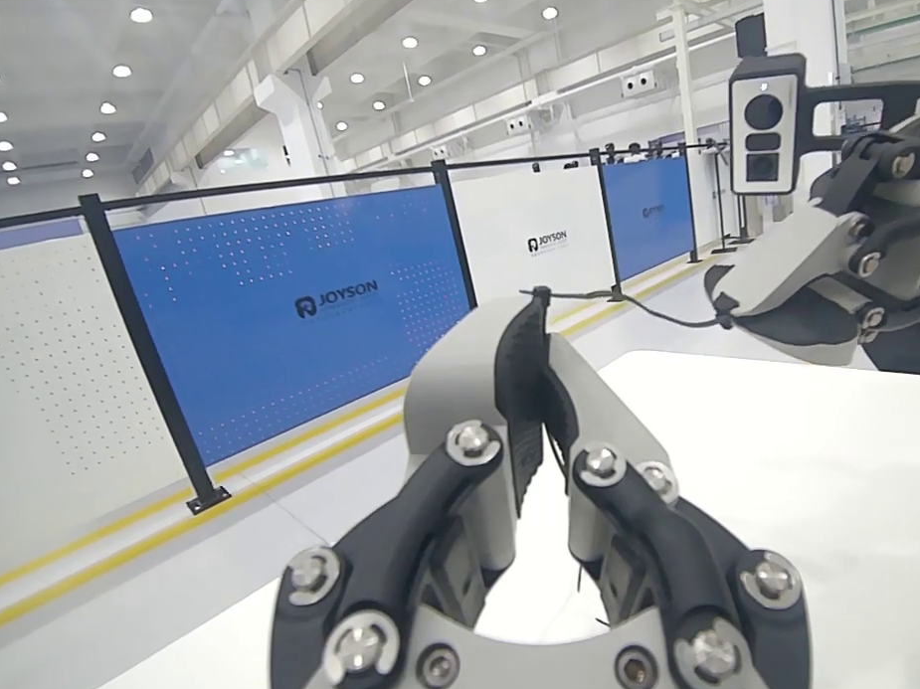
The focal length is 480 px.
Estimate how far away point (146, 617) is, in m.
1.266
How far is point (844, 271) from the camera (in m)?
0.171
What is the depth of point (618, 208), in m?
3.647
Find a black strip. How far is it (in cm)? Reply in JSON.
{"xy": [92, 209], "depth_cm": 155.0}
